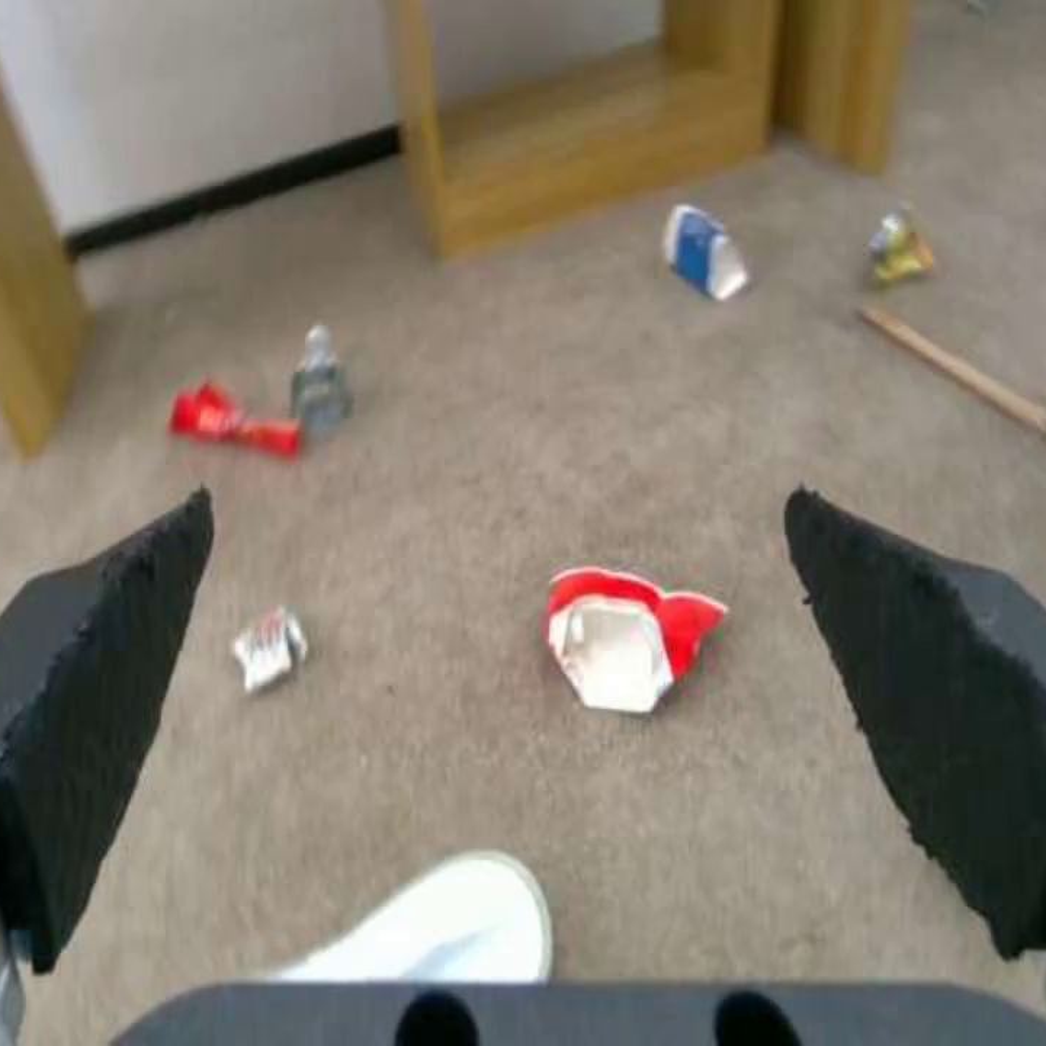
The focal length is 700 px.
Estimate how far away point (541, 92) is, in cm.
133.4
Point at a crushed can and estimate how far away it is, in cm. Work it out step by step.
Location: (321, 401)
Opposite edges: (305, 342), (328, 430)
Size in the image = √((328 − 305)² + (430 − 342)²) = 91 px
True size ≈ 12.0 cm
Depth = focal length × true size / size in the image = 700 × 12.0 / 91 = 92.3 cm
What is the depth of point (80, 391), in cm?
109.9
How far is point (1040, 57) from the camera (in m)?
1.227
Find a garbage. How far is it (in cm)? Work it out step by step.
Location: (626, 637)
Opposite edges: (548, 623), (692, 664)
Size in the image = √((692 − 548)² + (664 − 623)²) = 150 px
True size ≈ 11.6 cm
Depth = focal length × true size / size in the image = 700 × 11.6 / 150 = 54.1 cm
